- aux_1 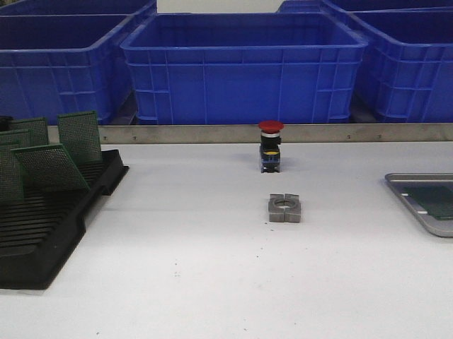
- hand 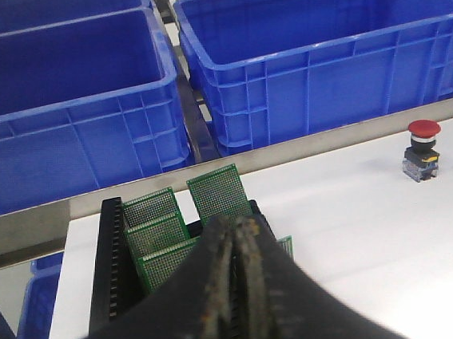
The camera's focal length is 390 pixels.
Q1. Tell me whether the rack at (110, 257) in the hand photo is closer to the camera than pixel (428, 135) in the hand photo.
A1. yes

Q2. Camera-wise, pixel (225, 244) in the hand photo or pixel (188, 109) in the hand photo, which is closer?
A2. pixel (225, 244) in the hand photo

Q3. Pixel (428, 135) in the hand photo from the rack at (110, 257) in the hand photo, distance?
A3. 41cm

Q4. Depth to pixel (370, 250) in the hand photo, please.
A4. 45cm

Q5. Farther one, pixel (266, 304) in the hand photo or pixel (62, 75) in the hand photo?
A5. pixel (62, 75) in the hand photo

